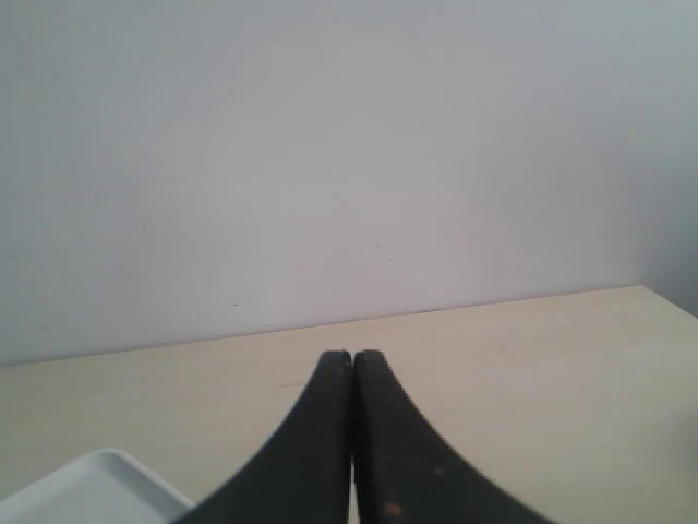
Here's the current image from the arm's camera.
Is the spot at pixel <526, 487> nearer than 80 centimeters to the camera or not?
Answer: Yes
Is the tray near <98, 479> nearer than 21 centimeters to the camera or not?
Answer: No
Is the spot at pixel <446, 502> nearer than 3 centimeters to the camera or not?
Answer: No
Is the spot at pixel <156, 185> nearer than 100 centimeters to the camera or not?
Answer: Yes
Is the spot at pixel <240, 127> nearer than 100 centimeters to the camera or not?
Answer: Yes
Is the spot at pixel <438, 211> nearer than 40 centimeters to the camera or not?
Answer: No
